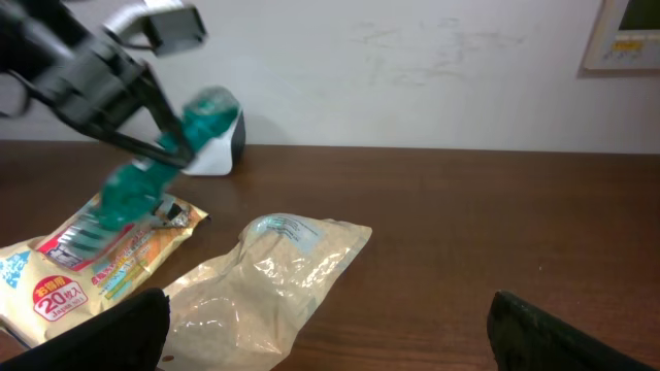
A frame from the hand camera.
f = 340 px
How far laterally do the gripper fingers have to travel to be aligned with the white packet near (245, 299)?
Should be 65 mm to the left.
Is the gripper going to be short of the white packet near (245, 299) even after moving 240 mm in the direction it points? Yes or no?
no
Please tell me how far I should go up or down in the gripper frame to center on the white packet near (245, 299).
Shift 123 mm down.
